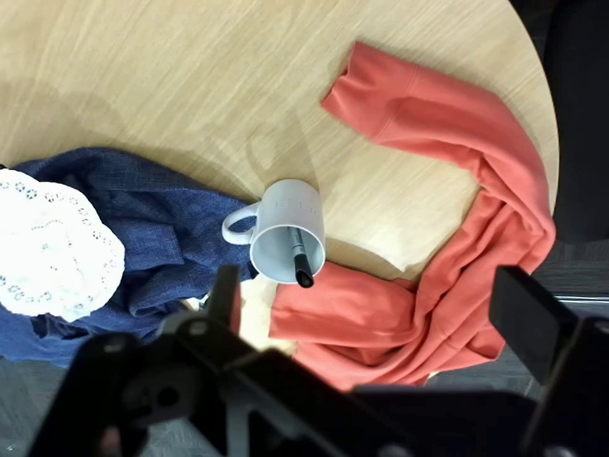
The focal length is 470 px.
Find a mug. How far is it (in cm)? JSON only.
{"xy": [290, 206], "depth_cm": 55.4}
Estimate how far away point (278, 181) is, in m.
0.64
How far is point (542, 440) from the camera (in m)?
0.07
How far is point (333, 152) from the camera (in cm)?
60.8
